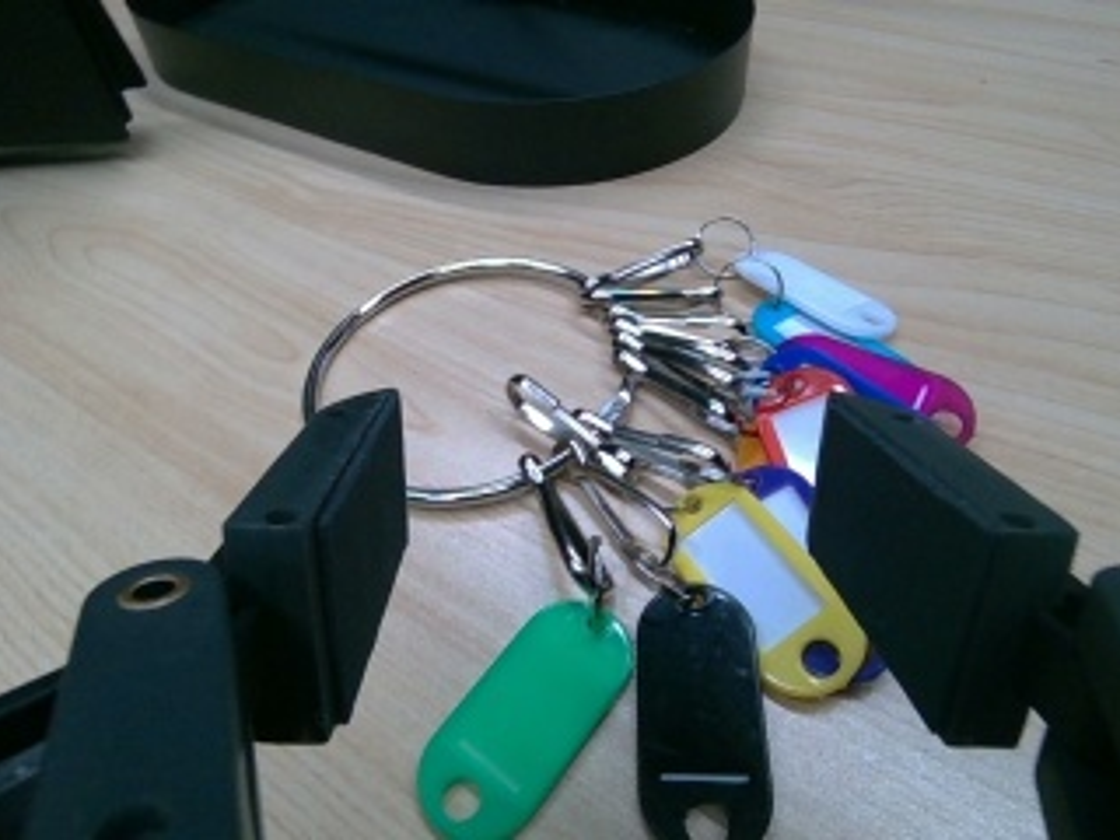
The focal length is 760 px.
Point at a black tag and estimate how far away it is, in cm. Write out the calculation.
Location: (701, 712)
Endpoints: (638, 714), (761, 714)
Apparent size = 761 - 638 = 123 px
Physical size: about 2.1 cm
Depth = focal length * physical size / apparent size = 760 * 2.1 / 123 = 13.0 cm
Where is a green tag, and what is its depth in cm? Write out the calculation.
Location: (505, 743)
Endpoints: (475, 686), (573, 760)
Apparent size = sqrt((573 - 475)^2 + (760 - 686)^2) = 123 px
Physical size: about 2.1 cm
Depth = focal length * physical size / apparent size = 760 * 2.1 / 123 = 13.0 cm
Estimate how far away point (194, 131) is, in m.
0.301
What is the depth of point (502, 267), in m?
0.226
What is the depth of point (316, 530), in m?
0.072
